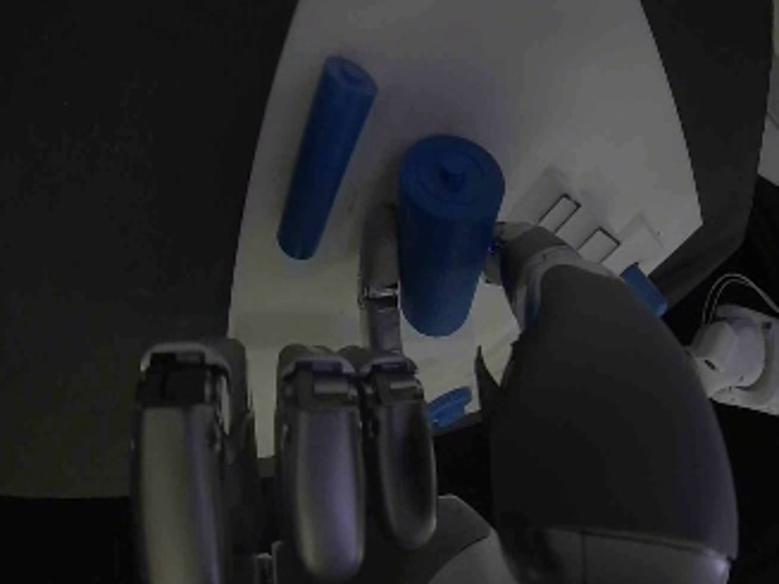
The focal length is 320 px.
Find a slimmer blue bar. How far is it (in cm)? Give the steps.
Location: (325, 156)
Endpoints: (290, 258), (354, 66)
Apparent span = √((354 − 290)² + (258 − 66)²) = 202 px
Real span ≈ 5.0 cm
Depth = focal length × real span ÷ apparent span = 320 × 5.0 ÷ 202 = 7.9 cm
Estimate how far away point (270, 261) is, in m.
0.113
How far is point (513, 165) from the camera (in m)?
0.125
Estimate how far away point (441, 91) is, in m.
0.090
